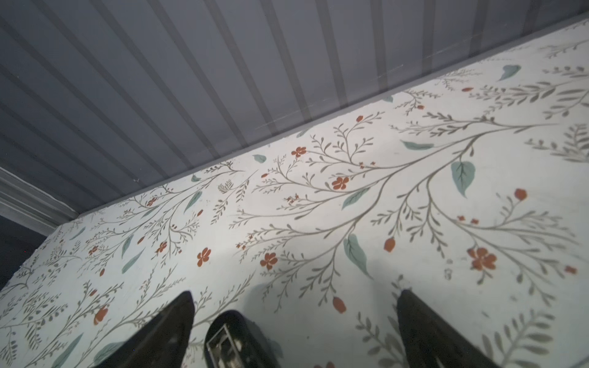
the spot at pixel 292,175 depth value: 9 in
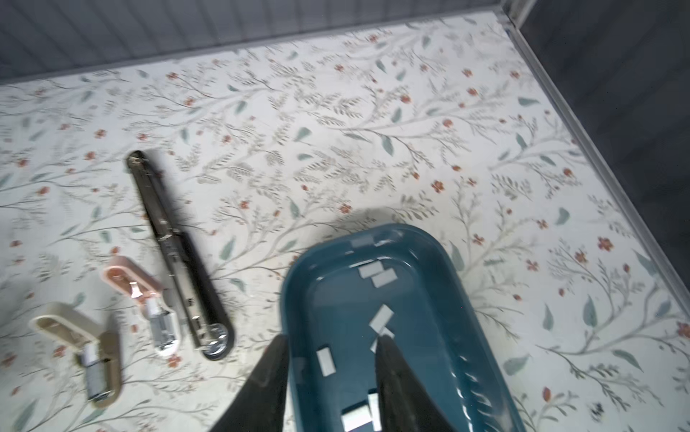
the spot at pixel 249,208 depth value: 13 in
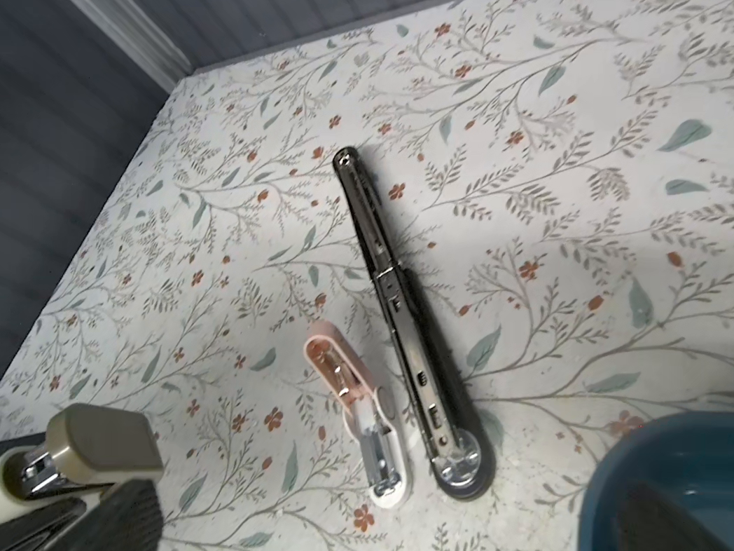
the spot at pixel 18,169 depth value: 26 in
